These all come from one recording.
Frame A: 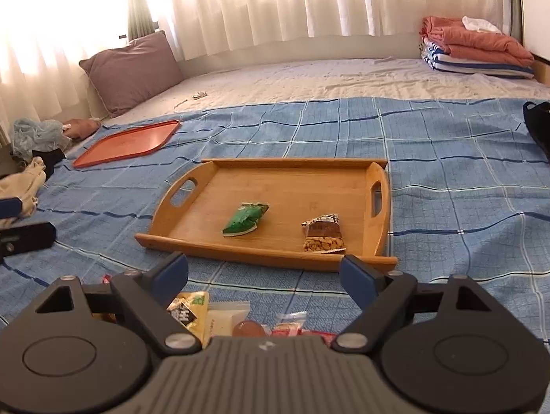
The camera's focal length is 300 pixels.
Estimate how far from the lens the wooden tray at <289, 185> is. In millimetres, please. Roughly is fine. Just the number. 510
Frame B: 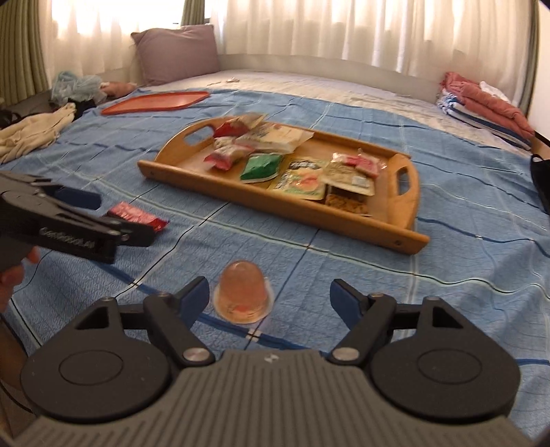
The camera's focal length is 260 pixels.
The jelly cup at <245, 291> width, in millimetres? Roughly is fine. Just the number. 43
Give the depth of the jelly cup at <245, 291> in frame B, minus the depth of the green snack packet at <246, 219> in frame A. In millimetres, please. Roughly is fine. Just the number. -246
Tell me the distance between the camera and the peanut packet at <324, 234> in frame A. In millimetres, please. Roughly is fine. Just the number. 377
